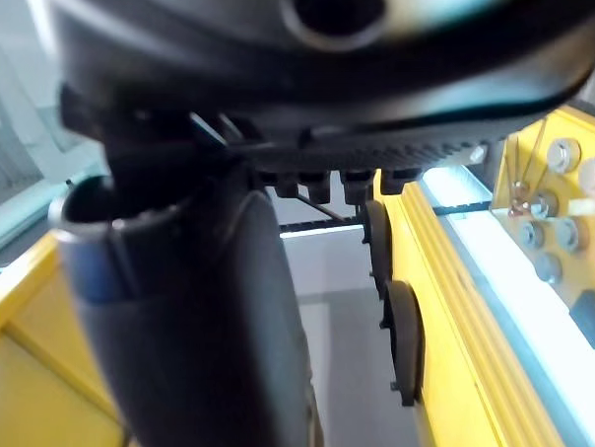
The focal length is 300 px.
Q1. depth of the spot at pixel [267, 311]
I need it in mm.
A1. 68 mm or so.

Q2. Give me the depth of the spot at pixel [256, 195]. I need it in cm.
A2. That's 7.3 cm.

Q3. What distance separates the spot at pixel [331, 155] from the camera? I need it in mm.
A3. Depth: 76 mm.

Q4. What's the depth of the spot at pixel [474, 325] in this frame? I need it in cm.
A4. The spot at pixel [474, 325] sits about 26.5 cm away.

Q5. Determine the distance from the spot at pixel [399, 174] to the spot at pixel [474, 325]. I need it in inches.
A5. I'd say 9.0 in.

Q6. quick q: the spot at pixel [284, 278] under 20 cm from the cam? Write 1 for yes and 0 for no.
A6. 1

